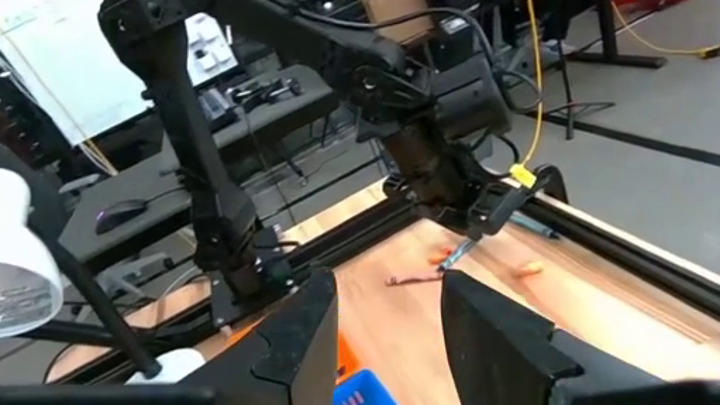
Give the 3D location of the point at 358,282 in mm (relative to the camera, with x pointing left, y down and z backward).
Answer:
(2, 108, -612)

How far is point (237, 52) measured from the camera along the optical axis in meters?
2.950

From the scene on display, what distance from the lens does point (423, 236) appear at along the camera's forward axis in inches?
25.35

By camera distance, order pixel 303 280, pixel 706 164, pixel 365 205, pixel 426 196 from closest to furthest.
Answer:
pixel 426 196 < pixel 303 280 < pixel 365 205 < pixel 706 164

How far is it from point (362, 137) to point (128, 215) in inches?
29.40

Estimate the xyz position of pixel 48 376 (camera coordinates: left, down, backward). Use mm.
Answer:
(487, 271, -696)

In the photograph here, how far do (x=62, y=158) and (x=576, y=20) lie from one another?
394.0 centimetres

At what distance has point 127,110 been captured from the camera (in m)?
2.769

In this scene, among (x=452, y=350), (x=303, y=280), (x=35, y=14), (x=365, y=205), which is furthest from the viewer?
(x=35, y=14)

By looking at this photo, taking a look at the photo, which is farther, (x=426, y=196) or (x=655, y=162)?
(x=655, y=162)

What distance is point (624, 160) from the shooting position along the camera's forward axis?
2064 millimetres

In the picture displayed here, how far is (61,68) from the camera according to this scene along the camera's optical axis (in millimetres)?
2567

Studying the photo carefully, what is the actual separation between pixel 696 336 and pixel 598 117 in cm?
239.5

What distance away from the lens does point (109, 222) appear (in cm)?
99.9

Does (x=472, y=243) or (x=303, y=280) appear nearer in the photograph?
(x=472, y=243)

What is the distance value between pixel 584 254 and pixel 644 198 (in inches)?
62.26

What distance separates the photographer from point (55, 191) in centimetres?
274.6

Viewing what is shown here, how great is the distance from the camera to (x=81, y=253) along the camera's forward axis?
95.1 cm

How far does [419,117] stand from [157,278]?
2745mm

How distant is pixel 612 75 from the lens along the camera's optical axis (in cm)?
285.4

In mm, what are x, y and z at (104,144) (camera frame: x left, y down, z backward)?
(1582, -358, -2800)

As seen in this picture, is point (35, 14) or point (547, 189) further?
point (35, 14)

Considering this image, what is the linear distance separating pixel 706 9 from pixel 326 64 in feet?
12.352
